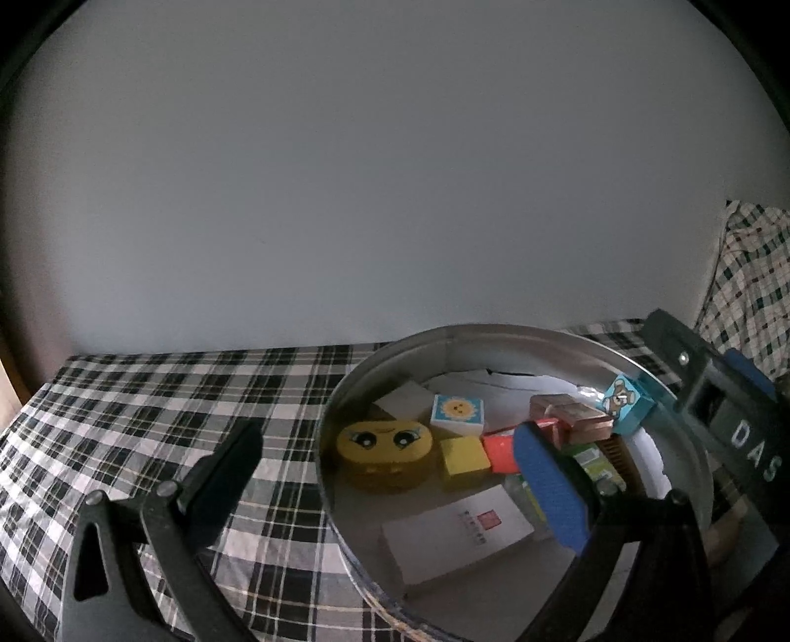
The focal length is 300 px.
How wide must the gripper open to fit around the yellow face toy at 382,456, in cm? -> That'd be about 5.6 centimeters.
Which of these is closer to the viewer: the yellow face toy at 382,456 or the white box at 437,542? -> The white box sits closer.
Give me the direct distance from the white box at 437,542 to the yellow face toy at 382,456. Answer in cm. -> About 6.5 centimeters apart.
